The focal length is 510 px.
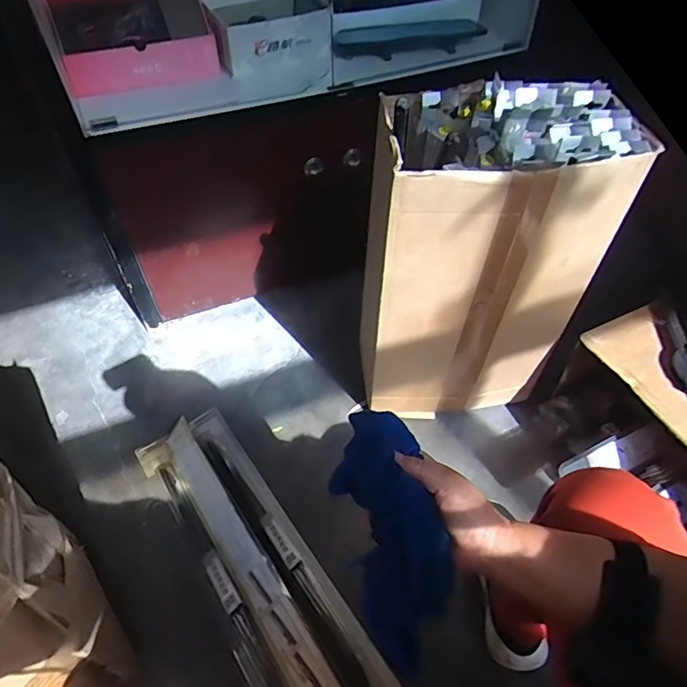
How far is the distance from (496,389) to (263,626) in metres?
0.558

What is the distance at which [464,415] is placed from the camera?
3.283ft

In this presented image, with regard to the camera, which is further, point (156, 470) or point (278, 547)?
point (156, 470)

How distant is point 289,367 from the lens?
1.088m

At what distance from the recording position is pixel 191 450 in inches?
36.17

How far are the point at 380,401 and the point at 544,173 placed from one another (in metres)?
0.509

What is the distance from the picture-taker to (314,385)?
1.057 m

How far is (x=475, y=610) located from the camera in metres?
0.752

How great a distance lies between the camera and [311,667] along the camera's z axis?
0.700 metres

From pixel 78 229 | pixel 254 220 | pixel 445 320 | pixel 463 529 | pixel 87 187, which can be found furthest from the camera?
pixel 78 229

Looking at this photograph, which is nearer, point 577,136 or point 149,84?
point 577,136

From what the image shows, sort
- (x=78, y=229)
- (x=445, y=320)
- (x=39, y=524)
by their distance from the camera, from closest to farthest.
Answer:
(x=39, y=524), (x=445, y=320), (x=78, y=229)

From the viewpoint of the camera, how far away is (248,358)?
109.5 cm

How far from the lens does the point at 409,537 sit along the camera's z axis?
404mm

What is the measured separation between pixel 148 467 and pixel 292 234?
595 mm

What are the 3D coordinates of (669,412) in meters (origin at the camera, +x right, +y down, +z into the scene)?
(0.469, 0.099, 0.728)

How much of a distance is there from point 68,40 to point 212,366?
25.69 inches

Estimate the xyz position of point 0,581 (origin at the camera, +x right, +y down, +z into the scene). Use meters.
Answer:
(-0.316, 0.219, 0.466)

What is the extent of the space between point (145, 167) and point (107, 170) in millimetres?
82

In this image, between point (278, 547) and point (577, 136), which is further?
point (278, 547)

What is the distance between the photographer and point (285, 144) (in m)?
1.089

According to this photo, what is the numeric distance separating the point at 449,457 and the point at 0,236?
4.180 ft

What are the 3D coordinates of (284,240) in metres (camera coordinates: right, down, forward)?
(-0.139, -0.243, 1.194)
